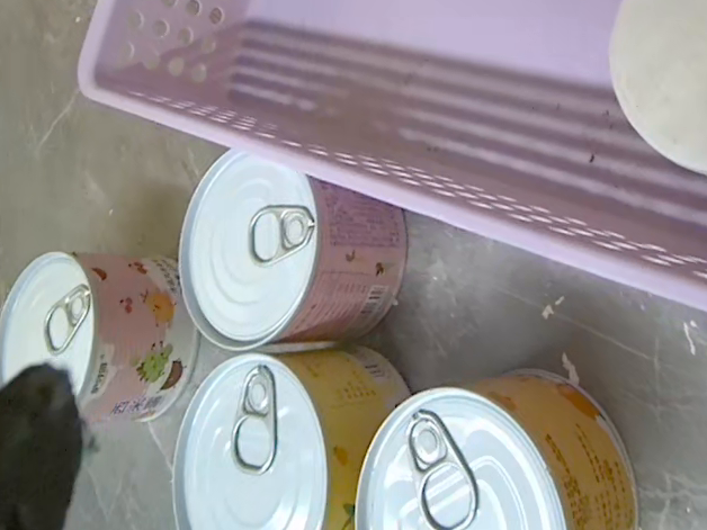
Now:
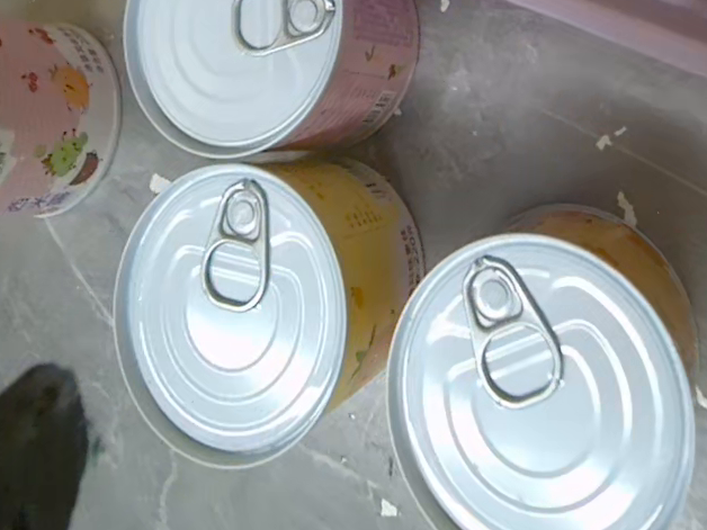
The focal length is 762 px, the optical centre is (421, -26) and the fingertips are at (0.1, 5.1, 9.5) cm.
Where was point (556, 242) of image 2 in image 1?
[468, 393]
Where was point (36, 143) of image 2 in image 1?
[131, 354]
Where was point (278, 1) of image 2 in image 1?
[277, 222]
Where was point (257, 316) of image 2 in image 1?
[269, 477]
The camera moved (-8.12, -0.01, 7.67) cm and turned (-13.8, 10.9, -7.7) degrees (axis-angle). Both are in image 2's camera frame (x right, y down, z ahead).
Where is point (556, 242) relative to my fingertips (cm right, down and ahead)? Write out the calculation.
Same point in image 1: (468, 393)
Lens distortion: small
Without the rotation = (468, 393) rotated by (13.8, -10.9, 7.7) degrees = (284, 175)
Parallax in x = 284 - 556 = -272 px
Pixels from centre = 284 - 421 = -137 px
Depth = (focal length * move right - pixels from centre * move ahead) / parallax = (762 * (-8.12) - (-137) * 7.67) / (-272) = (-6187.44 - (-1050.79)) / (-272) = -5136.65 / (-272) = 18.9 cm
Right of the camera: about 3.4 cm
Down from the camera: about 6.2 cm
Offset = (right, down, depth) - fingertips = (3.4, 6.2, 18.9) - (0.1, 5.1, 9.5) = (3.3, 1.1, 9.4) cm
Is that point where the fingertips would close? no
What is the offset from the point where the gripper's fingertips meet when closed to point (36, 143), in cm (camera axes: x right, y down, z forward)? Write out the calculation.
Same point in image 1: (131, 354)
Lens distortion: small
Without the rotation = (131, 354) rotated by (13.8, -10.9, 7.7) degrees = (-56, 120)
Parallax in x = -56 - 36 = -92 px
Pixels from centre = -56 - 421 = -477 px
Depth = (focal length * move right - pixels from centre * move ahead) / parallax = (762 * (-8.12) - (-477) * 7.67) / (-92) = (-6187.44 - (-3658.59)) / (-92) = -2528.85 / (-92) = 27.5 cm
Right of the camera: about -14.0 cm
Down from the camera: about 5.7 cm
Offset = (right, down, depth) - fingertips = (-14.0, 5.7, 27.5) - (0.1, 5.1, 9.5) = (-14.1, 0.6, 18.0) cm
Is that point where the fingertips would close? no
